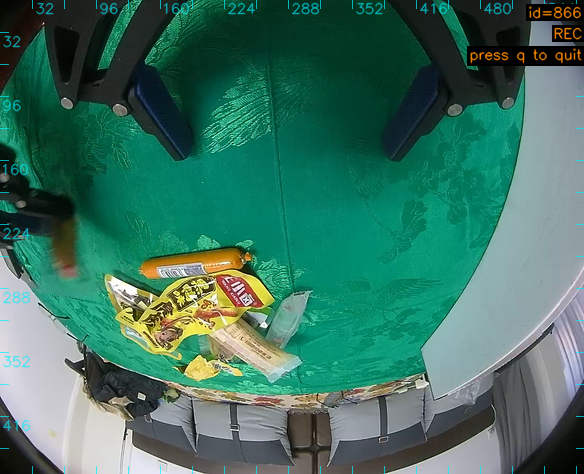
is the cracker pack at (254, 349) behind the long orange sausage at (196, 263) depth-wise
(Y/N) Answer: Y
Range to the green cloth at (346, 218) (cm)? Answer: 14.2
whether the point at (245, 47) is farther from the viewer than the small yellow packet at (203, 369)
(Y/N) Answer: N
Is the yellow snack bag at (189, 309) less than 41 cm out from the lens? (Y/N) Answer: Y
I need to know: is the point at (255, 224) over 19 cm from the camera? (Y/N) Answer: N
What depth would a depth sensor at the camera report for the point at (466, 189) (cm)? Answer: 12.6
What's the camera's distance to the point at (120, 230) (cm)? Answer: 14.8
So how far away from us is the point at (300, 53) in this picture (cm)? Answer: 8.6
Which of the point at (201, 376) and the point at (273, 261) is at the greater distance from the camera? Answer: point at (201, 376)
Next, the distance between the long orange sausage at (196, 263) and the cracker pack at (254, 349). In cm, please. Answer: 10.5
